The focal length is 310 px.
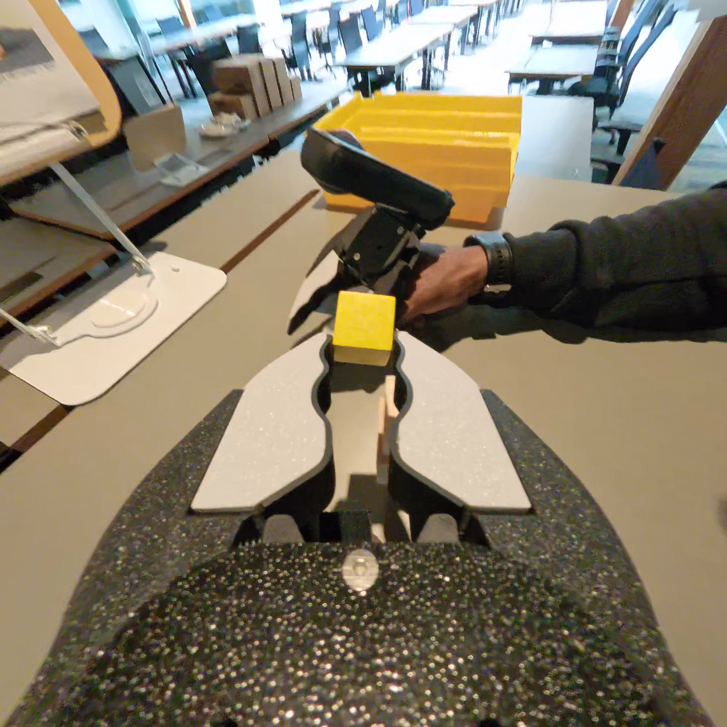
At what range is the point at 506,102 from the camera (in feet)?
1.58

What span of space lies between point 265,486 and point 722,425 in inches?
14.48

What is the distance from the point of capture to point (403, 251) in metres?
0.24

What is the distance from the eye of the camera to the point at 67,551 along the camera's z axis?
0.22 metres

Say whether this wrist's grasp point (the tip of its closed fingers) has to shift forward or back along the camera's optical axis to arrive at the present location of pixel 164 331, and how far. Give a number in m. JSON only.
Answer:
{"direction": "forward", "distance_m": 0.208}

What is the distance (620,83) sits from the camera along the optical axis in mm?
3000

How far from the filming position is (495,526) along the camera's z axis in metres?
0.06

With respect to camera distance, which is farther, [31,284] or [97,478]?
[31,284]

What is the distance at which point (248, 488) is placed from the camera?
0.07 m

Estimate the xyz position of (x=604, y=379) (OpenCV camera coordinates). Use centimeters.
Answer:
(22.4, 1.5, 28.4)

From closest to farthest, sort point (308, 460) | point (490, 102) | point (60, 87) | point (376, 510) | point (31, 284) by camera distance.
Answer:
point (308, 460)
point (376, 510)
point (60, 87)
point (490, 102)
point (31, 284)

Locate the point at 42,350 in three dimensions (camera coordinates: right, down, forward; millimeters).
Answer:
(-364, -15, 345)

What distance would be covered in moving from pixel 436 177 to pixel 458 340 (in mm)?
254

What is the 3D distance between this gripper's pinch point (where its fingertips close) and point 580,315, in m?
0.27

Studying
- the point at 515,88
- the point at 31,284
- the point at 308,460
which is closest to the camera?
the point at 308,460

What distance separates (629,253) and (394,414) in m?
0.26

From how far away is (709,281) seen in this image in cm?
26.7

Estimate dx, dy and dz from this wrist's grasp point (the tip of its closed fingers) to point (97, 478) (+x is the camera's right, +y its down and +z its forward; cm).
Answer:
(-22.3, 10.6, 11.2)

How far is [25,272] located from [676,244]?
6.486 ft

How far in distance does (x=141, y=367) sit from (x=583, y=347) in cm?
46.0

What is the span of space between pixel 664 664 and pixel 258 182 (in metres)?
0.71

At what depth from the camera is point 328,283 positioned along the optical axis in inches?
11.08

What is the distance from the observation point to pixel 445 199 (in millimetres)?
242

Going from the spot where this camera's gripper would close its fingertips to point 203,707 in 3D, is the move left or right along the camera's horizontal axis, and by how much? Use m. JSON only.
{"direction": "left", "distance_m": 0.019}

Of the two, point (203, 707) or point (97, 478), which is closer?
point (203, 707)

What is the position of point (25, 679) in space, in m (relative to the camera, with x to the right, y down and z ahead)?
(-0.204, 0.191, 0.184)

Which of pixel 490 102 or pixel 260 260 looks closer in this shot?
pixel 260 260
